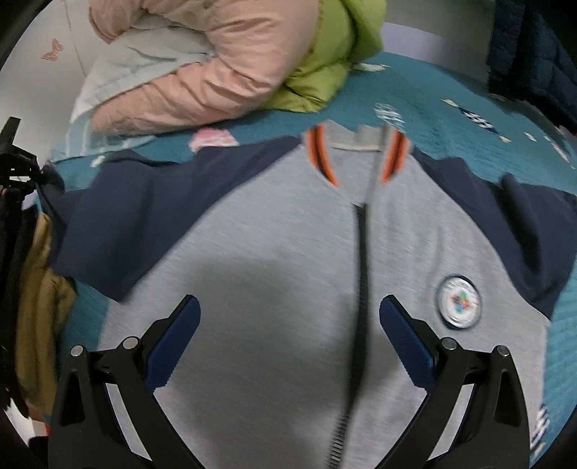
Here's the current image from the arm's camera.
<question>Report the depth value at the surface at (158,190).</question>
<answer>Roughly 219 mm.</answer>
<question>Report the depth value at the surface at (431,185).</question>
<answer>Roughly 206 mm.</answer>
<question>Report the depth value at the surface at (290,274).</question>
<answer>Roughly 172 mm.</answer>
